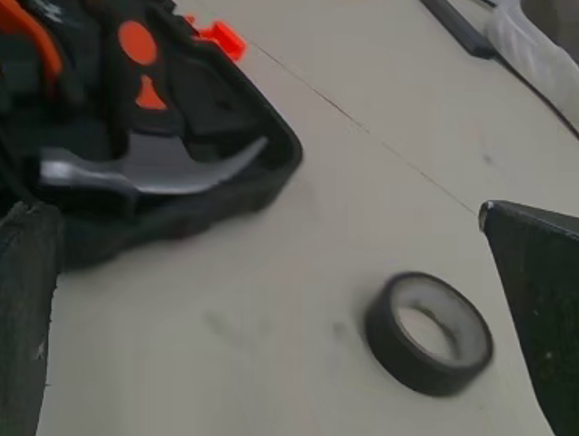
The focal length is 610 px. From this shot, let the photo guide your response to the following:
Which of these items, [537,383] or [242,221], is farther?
[242,221]

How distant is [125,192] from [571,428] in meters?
0.178

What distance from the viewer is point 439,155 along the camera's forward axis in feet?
1.187

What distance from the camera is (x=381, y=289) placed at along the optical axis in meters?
0.241

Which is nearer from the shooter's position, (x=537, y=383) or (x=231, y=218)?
(x=537, y=383)

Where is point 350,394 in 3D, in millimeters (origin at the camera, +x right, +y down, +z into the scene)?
(20, 58, 209)

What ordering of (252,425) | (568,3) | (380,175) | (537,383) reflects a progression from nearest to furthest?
(537,383), (252,425), (380,175), (568,3)

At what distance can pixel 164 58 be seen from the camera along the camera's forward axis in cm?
30.0

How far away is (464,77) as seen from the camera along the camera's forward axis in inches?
18.65

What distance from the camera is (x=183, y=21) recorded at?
0.327 meters

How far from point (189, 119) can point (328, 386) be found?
132mm

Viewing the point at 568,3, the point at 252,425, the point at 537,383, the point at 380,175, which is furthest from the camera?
the point at 568,3

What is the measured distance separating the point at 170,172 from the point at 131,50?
82 mm

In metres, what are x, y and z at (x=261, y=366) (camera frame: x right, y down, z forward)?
(-0.010, 0.048, 0.203)

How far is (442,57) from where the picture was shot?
1.615 feet

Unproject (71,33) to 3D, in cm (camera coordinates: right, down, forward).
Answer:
(-10.7, -9.0, 28.3)

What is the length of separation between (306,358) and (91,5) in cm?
21.6

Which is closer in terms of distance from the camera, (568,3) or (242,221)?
(242,221)

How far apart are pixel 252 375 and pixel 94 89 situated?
0.151 meters

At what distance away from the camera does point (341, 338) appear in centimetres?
22.5

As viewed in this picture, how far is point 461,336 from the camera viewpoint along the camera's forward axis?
0.243 m

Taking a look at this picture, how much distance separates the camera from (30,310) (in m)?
0.084

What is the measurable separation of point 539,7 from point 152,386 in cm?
52.9
